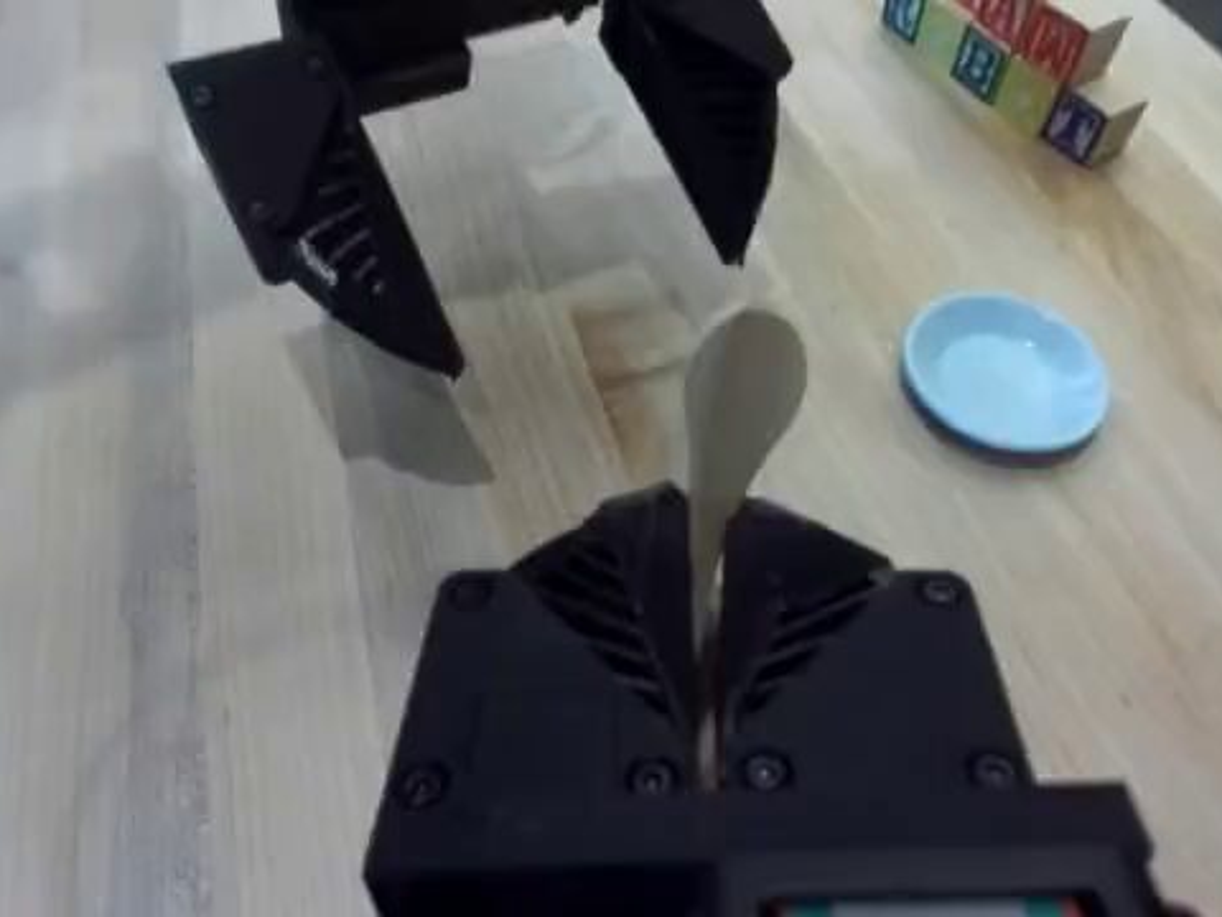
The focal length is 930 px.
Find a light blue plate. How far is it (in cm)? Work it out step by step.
Location: (1004, 370)
Opposite edges: (910, 327), (1101, 423)
Size in the image = √((1101 - 910)² + (423 - 327)²) = 214 px
Physical size ≈ 7.8 cm
Distance from the camera = focal length · physical size / size in the image = 930 · 7.8 / 214 = 33.9 cm
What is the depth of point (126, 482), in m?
0.304
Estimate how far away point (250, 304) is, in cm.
35.5
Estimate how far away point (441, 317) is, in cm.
26.8
